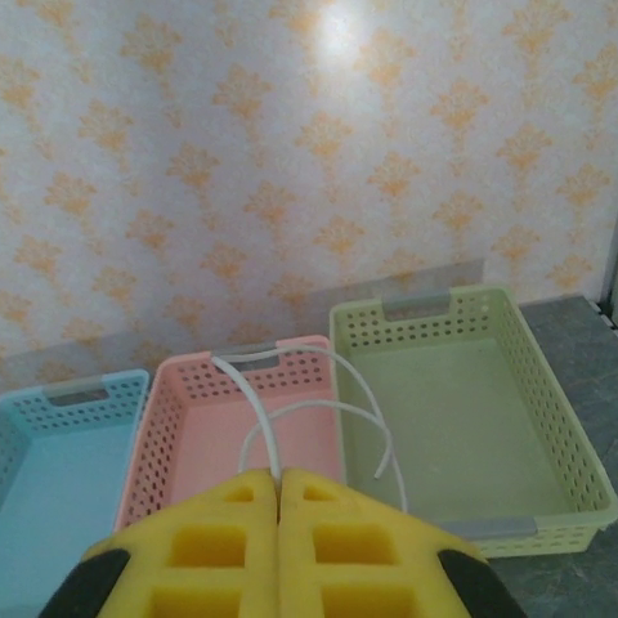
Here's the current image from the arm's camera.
Q1. which way does the pink basket seen at [197, 421] need to move to get to the green basket seen at [501, 466]? left or right?
A1. right

Q2. In image coordinates, is the green basket seen at [501, 466] located right or left of the blue basket seen at [32, 492]?
A2. right

Q3. Does the green basket seen at [501, 466] measure more than 10 cm in width?
A3. yes

